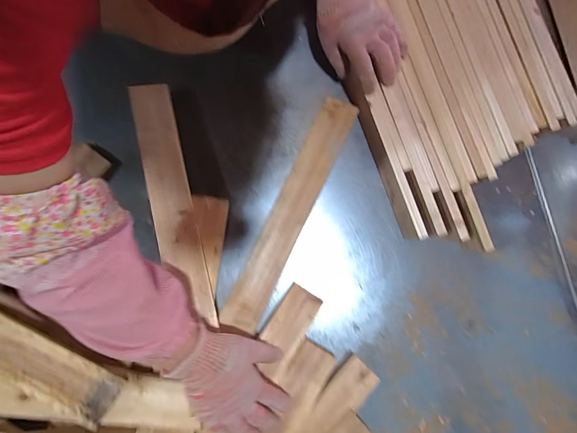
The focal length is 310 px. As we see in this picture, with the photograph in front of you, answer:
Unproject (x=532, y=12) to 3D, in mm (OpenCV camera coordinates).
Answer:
(423, -353, 537)

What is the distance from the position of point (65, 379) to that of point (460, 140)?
0.651 meters

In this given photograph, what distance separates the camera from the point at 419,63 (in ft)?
1.687

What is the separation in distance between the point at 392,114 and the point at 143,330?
1.515 ft

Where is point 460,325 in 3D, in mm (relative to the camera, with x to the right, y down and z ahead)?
(279, 176, 503)

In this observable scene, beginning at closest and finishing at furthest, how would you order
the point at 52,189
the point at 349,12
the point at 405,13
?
the point at 52,189, the point at 349,12, the point at 405,13

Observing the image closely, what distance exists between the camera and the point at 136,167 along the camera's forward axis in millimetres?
526

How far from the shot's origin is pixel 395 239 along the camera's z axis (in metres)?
0.527

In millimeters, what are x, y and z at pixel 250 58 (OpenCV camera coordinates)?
(-67, -281, 549)

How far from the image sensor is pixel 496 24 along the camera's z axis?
0.532m

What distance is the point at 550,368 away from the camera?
1.587ft

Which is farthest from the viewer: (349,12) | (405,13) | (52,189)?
(405,13)

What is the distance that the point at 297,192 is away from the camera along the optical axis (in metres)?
0.506

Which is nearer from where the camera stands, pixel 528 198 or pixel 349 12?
pixel 349 12

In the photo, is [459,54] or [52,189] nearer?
[52,189]

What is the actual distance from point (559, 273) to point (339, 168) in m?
0.411

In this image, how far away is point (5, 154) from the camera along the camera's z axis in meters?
0.208

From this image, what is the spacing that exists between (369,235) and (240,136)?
0.926 feet

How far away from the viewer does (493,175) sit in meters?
0.488

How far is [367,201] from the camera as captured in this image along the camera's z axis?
1.758 ft

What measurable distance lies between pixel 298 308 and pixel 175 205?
249 mm

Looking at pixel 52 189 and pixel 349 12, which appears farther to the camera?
pixel 349 12

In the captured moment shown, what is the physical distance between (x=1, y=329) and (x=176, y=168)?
0.297 m
